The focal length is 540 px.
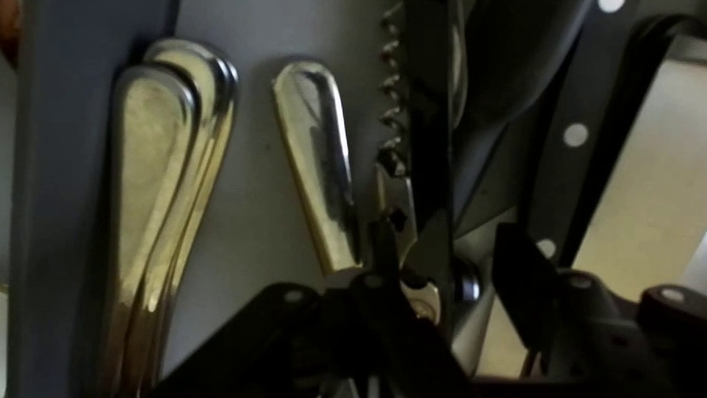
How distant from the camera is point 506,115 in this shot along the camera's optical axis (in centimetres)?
15.5

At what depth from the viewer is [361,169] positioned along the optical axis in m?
0.177

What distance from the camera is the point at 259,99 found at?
168 millimetres

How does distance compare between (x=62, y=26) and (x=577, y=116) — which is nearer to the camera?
(x=62, y=26)

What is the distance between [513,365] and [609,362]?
11.4 centimetres

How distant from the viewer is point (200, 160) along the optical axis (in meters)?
0.164

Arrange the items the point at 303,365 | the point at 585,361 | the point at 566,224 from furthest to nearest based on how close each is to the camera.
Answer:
the point at 566,224, the point at 303,365, the point at 585,361

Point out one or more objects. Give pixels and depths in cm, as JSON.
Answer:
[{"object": "riveted knife handle", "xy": [578, 118], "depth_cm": 16.2}, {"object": "single metal handle", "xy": [315, 154], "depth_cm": 16.9}, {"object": "broad blade", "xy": [665, 170], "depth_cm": 16.3}, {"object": "black corkscrew", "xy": [428, 103], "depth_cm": 15.3}, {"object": "grey tray wall", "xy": [85, 154], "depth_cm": 15.2}]

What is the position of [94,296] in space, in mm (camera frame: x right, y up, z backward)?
(-89, -34, -184)

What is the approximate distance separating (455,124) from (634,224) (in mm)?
68

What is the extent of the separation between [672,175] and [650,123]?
19 mm

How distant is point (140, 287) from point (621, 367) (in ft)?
0.468

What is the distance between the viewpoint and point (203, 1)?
155 mm

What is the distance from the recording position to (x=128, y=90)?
5.88 inches

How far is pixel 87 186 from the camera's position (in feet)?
0.522

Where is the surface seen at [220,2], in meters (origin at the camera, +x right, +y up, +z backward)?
(-0.038, 0.057, -0.155)

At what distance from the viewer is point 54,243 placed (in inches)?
6.12
